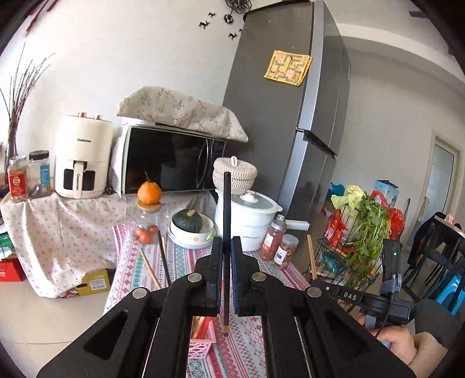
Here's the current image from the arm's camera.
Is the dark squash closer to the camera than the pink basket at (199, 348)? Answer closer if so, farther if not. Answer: Farther
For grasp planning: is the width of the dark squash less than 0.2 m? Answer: Yes
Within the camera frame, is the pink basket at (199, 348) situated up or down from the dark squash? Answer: Down
